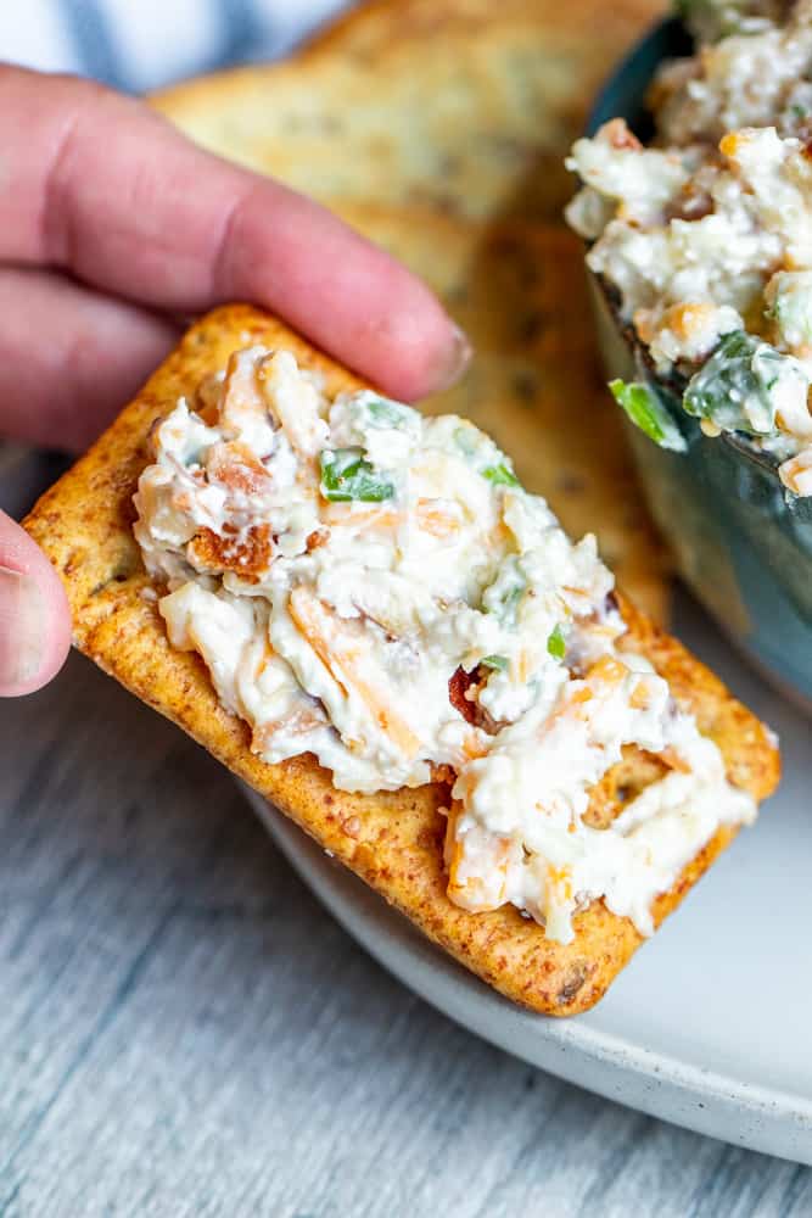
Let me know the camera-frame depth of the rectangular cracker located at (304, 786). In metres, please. 0.199 metres
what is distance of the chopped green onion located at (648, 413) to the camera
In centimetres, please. 20.9 centimetres
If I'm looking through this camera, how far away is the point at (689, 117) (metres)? 0.220 metres
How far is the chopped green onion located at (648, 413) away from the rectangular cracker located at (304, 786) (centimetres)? 4.5 centimetres
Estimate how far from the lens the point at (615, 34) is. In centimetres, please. 28.6 centimetres
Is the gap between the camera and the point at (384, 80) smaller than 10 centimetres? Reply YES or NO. NO
